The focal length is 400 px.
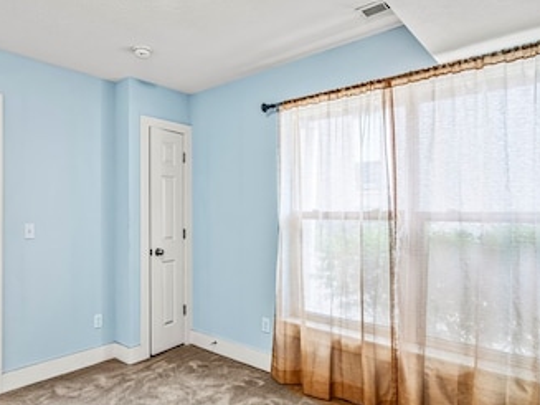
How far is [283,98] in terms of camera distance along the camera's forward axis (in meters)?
3.34

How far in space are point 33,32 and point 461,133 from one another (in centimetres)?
273

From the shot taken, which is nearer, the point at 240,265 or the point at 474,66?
the point at 474,66

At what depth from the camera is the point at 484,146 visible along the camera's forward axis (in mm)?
2345

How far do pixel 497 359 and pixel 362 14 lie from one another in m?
2.09

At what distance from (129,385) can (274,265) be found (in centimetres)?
149

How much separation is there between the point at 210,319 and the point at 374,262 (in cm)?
179

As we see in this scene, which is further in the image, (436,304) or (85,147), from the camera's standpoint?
(85,147)

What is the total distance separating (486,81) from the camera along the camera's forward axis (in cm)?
237

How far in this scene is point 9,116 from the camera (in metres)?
2.81

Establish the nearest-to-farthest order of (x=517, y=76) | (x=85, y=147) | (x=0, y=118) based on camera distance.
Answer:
1. (x=517, y=76)
2. (x=0, y=118)
3. (x=85, y=147)

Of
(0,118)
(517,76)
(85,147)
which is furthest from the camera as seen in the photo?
(85,147)

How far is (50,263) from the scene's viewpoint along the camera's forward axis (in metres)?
3.03

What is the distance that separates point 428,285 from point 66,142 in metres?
2.91

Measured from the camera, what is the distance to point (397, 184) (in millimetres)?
2613

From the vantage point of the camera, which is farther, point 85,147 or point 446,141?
point 85,147

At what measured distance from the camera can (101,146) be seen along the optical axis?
11.3 feet

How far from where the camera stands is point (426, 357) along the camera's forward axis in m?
2.44

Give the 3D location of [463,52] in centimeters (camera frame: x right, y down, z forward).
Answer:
(104, -82, 245)

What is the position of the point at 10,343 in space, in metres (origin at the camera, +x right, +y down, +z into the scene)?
(-1.97, 1.07, 2.71)

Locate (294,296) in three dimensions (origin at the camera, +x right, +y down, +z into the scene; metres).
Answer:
(0.16, 0.72, 3.01)

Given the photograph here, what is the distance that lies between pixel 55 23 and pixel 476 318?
3.04 meters

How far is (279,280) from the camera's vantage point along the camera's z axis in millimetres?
3094
